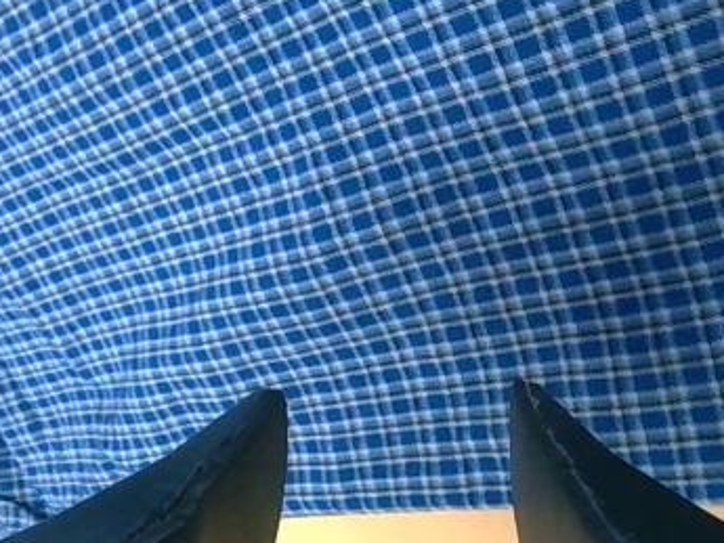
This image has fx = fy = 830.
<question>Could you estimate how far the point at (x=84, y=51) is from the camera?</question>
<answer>19.2 centimeters</answer>
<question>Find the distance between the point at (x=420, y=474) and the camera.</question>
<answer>20.0 centimeters</answer>
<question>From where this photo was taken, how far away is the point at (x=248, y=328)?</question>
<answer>20.5 centimeters</answer>
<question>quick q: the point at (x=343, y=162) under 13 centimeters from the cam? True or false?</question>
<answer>false</answer>
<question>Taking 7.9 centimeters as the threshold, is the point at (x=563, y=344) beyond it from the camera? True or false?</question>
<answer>true</answer>
